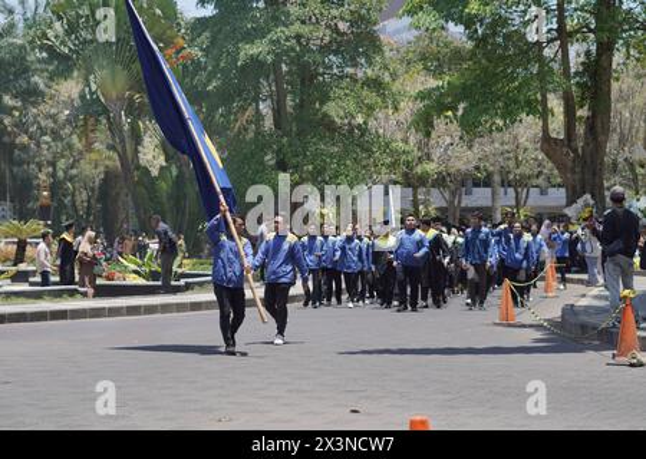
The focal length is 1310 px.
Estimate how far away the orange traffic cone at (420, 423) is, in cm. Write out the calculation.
Opposite edges: (408, 423), (430, 423)
Physical size ≈ 11.4 cm
Apparent size = 430 - 408 = 22 px
Distance = focal length * physical size / apparent size = 1310 * 11.4 / 22 = 678.8 cm
